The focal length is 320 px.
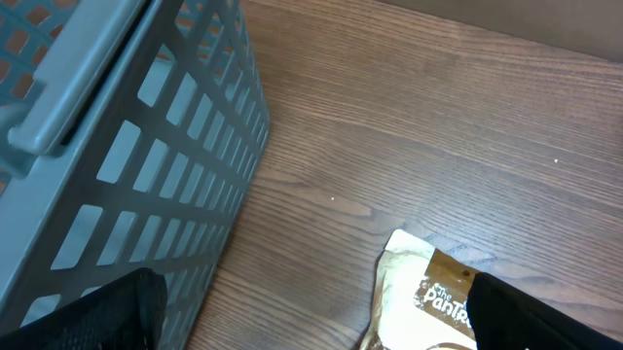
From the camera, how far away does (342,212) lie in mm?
345

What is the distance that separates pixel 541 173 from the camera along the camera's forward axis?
0.33 meters

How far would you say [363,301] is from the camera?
0.32 m

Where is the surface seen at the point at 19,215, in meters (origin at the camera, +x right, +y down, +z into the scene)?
(-0.090, 0.012, 0.096)

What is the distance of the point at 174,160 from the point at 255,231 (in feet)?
0.64

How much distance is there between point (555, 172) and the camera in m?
0.33

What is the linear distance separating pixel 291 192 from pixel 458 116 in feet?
0.68

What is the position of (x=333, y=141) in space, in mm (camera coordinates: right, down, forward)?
(24, -40, 365)

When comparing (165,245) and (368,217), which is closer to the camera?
(165,245)

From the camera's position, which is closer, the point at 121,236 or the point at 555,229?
the point at 121,236

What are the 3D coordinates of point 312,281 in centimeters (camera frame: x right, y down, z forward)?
(0.1, 11.1, 33.1)

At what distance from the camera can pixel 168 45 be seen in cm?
13.4

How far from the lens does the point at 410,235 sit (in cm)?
33.0

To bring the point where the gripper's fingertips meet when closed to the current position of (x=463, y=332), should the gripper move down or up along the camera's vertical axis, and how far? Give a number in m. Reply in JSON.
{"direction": "down", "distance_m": 0.104}

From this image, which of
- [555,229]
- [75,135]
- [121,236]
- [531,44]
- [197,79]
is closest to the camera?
[75,135]

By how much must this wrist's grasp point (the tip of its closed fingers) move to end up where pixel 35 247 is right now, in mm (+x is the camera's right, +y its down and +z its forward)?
(-84, -12, 1)

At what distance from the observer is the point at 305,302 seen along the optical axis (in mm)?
327

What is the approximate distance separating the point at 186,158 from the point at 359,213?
21.0 cm

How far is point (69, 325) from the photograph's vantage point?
2.47 inches

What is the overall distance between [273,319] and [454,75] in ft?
1.12

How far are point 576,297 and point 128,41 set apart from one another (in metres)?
0.41

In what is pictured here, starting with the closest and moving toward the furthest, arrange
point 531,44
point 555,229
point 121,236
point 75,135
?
point 75,135, point 121,236, point 555,229, point 531,44

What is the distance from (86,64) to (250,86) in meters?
0.16

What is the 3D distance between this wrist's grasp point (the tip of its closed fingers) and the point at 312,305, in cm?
25.1

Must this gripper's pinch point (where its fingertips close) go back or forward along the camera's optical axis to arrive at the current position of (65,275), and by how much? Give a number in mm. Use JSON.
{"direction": "forward", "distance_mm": 18}

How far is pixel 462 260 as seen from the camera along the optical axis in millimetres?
319

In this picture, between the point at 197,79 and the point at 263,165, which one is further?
the point at 263,165
